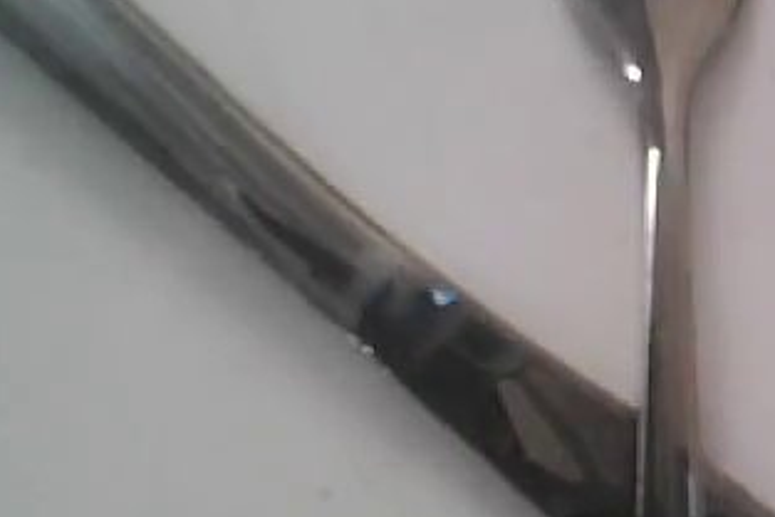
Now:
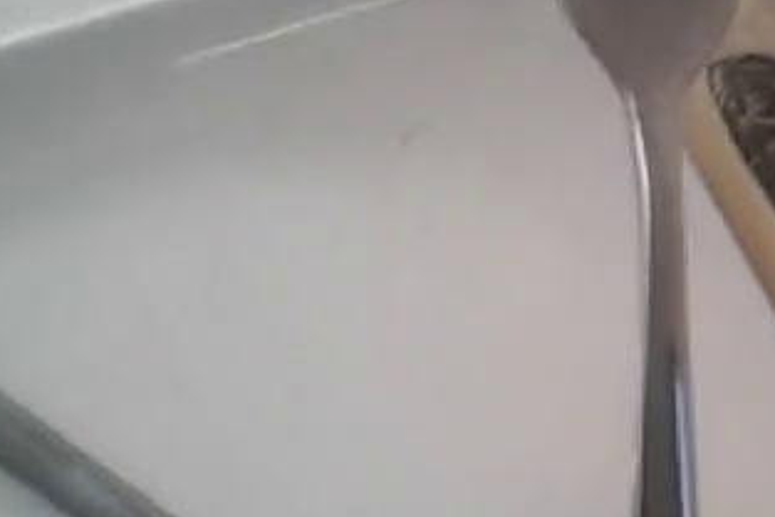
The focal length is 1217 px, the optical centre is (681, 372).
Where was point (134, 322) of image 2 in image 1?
out of view
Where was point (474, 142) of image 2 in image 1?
out of view
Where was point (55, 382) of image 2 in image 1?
out of view
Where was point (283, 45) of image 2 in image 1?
out of view
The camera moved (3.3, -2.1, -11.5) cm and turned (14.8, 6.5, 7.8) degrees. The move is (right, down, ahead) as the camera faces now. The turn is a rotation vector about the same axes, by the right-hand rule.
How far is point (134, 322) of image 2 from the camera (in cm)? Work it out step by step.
Same point in image 1: out of view, so can't triangulate
Depth by eye: about 23.8 cm
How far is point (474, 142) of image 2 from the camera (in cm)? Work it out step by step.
Same point in image 1: out of view, so can't triangulate
Depth by eye: about 26.9 cm
